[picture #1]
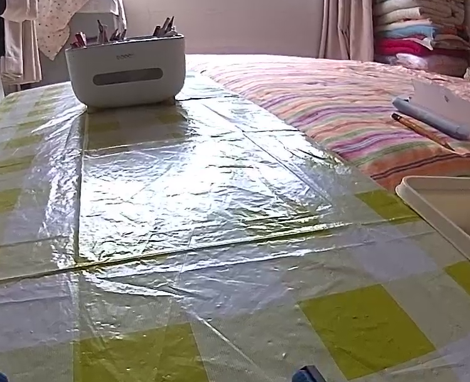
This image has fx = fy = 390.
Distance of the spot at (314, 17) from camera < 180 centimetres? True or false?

false

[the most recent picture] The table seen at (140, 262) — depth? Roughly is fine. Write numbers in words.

twenty-two centimetres

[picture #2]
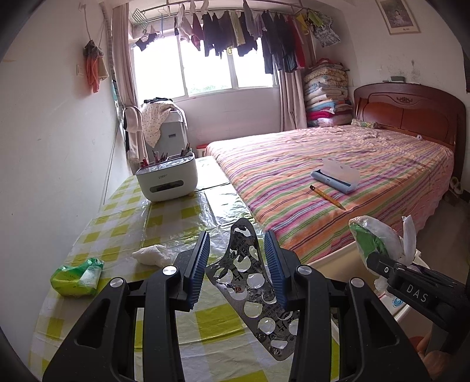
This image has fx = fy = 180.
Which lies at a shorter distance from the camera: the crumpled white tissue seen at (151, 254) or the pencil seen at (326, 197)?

the crumpled white tissue

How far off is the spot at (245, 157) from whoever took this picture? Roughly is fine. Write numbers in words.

ninety-two centimetres

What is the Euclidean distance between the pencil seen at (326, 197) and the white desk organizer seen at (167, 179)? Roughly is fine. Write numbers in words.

forty-five centimetres

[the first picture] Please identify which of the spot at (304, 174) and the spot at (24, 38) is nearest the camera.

the spot at (304, 174)

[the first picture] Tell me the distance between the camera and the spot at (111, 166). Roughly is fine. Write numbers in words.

thirty-eight centimetres

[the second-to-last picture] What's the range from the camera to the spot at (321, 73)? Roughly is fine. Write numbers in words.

one hundred ten centimetres

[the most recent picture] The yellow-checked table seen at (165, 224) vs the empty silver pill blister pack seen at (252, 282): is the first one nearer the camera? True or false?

false

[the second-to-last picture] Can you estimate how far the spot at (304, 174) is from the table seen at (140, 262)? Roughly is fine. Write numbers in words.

nineteen centimetres

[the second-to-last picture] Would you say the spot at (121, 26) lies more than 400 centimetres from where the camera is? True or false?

false

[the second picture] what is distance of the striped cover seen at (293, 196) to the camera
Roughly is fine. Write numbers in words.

forty-seven centimetres

